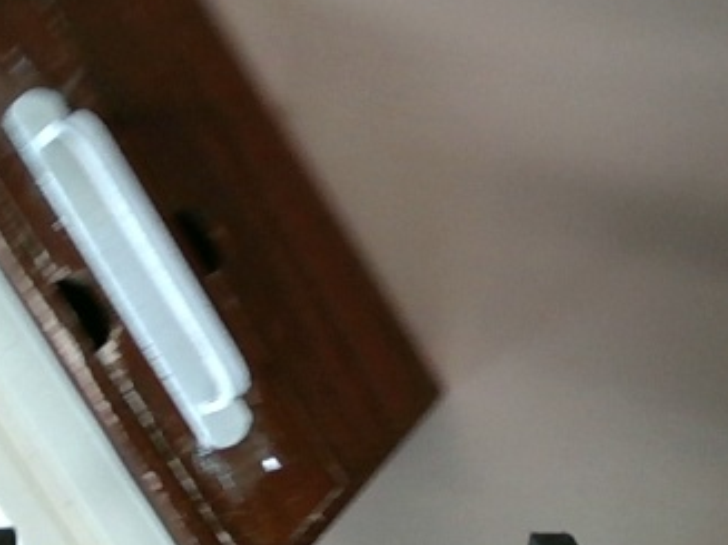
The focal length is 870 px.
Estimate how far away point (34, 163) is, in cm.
43.6
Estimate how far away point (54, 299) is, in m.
0.42
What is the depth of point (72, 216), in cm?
43.5
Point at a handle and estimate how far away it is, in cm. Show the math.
Position in the image: (132, 270)
Edges: (32, 90), (242, 439)
Span in the image = √((242 − 32)² + (439 − 90)²) = 407 px
Real span ≈ 21.2 cm
Distance = focal length × real span ÷ span in the image = 870 × 21.2 ÷ 407 = 45.3 cm
